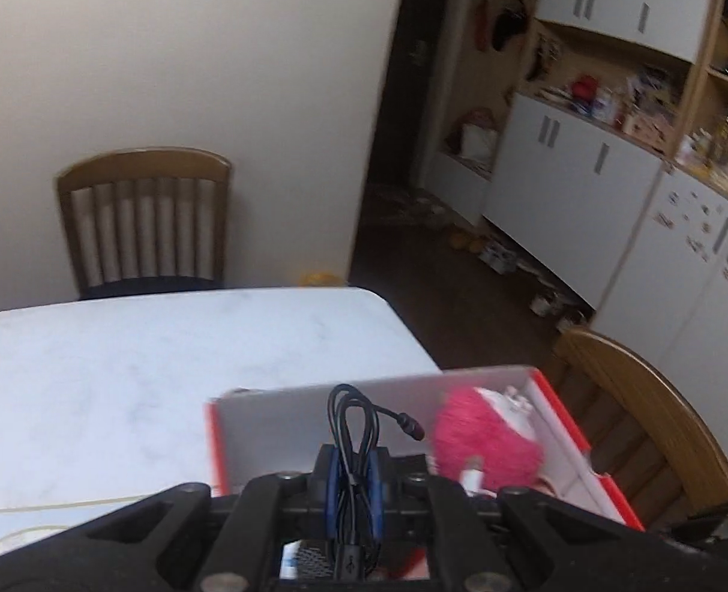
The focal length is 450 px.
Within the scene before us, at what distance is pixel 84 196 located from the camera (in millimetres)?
942

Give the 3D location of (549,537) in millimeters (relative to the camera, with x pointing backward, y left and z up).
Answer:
(-68, -34, -43)

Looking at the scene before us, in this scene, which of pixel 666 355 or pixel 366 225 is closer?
pixel 666 355

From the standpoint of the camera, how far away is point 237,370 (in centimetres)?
45.6

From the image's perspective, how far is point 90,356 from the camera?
42.8cm

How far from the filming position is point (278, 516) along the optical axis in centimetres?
8.4

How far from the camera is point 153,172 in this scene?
965mm

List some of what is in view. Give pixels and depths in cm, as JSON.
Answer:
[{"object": "pink plush", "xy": [488, 441], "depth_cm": 29.2}, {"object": "marble table", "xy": [68, 375], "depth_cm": 39.8}, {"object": "red-and-white box", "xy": [272, 423], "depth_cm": 31.2}]

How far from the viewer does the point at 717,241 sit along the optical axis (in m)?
1.298

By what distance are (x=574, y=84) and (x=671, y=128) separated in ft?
2.380

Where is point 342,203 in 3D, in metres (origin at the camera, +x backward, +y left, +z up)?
(-1.346, 0.065, 0.283)

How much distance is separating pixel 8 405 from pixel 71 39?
89.4 cm

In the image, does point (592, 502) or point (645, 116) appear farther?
point (645, 116)

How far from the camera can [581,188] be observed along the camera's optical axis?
6.276 ft

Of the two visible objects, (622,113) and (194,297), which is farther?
(622,113)

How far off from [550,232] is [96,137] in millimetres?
2013

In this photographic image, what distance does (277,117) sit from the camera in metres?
1.111

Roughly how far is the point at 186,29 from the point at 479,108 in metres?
2.292
